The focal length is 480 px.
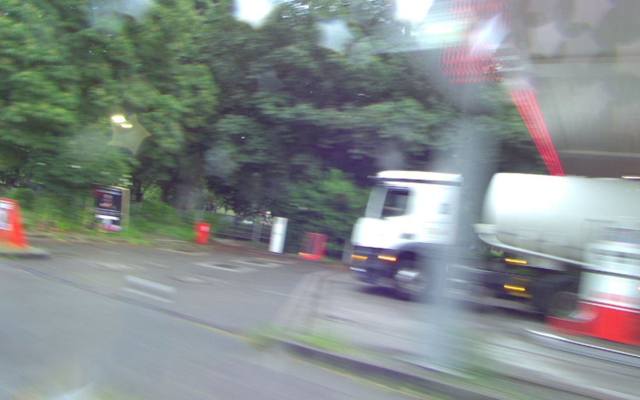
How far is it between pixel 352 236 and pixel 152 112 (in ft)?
28.9

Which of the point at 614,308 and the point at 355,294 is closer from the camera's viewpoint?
the point at 614,308

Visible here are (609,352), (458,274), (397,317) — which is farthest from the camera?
(397,317)

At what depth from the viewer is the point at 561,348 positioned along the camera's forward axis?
293 inches

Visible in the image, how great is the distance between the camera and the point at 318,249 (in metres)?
18.4

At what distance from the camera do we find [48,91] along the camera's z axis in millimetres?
14160

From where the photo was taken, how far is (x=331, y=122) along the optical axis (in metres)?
19.0

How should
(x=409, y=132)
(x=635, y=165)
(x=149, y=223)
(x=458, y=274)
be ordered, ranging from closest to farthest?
(x=458, y=274), (x=635, y=165), (x=409, y=132), (x=149, y=223)

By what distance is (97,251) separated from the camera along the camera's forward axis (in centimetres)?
1277

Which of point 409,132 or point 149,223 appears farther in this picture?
point 149,223

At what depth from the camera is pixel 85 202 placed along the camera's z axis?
15694 millimetres

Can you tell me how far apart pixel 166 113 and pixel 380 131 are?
805 cm

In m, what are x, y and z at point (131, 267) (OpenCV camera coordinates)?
(-4.07, 1.43, 10.70)

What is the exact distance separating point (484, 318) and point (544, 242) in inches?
86.8

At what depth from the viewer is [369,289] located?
12026 mm

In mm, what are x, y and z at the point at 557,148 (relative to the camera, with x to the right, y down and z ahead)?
(6991, -1454, 13780)

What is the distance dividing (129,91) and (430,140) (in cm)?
1208

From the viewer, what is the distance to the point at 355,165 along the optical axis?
24.7 metres

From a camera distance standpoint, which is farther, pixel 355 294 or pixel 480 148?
pixel 355 294

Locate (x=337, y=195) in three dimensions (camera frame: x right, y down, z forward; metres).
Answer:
(0.69, -0.14, 18.62)

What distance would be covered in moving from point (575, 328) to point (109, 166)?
13.9m

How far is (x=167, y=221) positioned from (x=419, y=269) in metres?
12.7

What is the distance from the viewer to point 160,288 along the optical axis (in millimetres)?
8770
